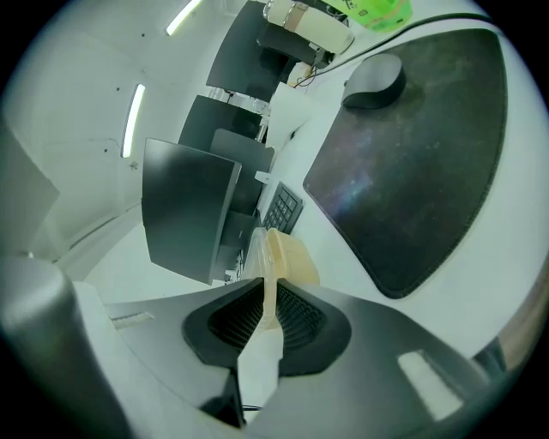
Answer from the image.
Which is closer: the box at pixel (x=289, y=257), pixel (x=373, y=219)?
pixel (x=373, y=219)
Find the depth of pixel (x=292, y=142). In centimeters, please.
34.4 cm
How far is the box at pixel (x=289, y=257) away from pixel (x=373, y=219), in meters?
0.088 m
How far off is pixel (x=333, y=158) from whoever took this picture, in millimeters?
157 mm
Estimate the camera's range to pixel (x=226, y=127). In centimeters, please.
52.9 cm
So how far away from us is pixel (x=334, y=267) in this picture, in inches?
4.8 in
